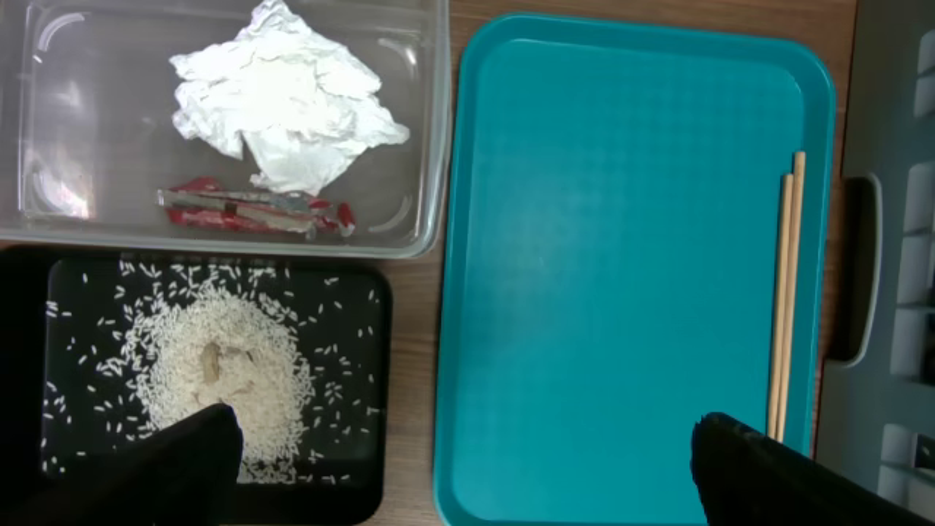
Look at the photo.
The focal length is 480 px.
1. What direction, left or right, puts the gripper in line with the black tray at 50,271? Answer in a sentence.
To center on the black tray at 50,271, the arm must translate left.
2. Check whether the large teal tray at 634,124 lies right of the TCP.
Yep
3. Estimate how much forward motion is left before the fingertips draw level with the large teal tray at 634,124. (in mm) Answer in a sentence.
To be level with the large teal tray at 634,124, the gripper must still advance 322 millimetres.
4. distance from camera to the black tray at 50,271? (in mm) Answer in a sentence.
The distance between the lens and the black tray at 50,271 is 348 millimetres.
